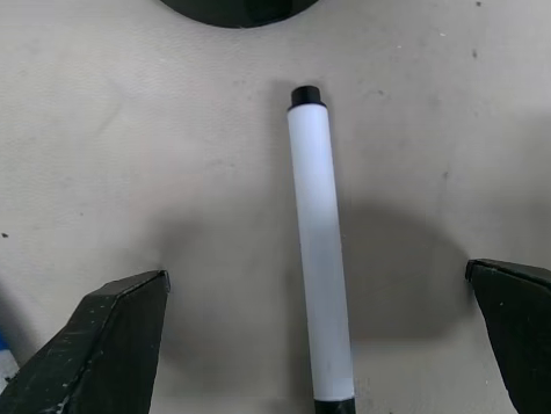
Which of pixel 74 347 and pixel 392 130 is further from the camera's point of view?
pixel 392 130

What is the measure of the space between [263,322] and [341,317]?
0.018 meters

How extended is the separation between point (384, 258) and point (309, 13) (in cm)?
6.6

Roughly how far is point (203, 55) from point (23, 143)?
0.051 metres

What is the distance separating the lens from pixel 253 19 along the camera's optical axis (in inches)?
4.59

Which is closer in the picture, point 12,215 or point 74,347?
point 74,347

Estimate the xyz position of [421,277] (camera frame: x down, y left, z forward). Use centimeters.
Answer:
(1.7, -3.4, 10.7)

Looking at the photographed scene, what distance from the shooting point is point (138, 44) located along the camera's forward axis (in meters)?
0.121

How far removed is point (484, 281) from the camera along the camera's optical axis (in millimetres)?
92

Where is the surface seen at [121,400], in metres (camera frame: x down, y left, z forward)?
(0.031, 0.024, 0.071)

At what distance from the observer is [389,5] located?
12.2 cm

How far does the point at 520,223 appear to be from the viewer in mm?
110

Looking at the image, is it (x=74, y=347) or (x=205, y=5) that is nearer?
(x=74, y=347)

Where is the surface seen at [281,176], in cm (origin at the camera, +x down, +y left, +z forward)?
(-0.7, -0.1, 11.2)

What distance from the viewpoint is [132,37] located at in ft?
0.398

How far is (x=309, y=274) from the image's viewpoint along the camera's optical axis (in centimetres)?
10.1

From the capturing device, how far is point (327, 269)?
10.0cm

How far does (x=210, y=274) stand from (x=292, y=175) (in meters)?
0.031

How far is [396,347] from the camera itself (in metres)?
0.104

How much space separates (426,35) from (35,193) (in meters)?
0.107

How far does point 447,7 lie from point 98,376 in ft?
0.390
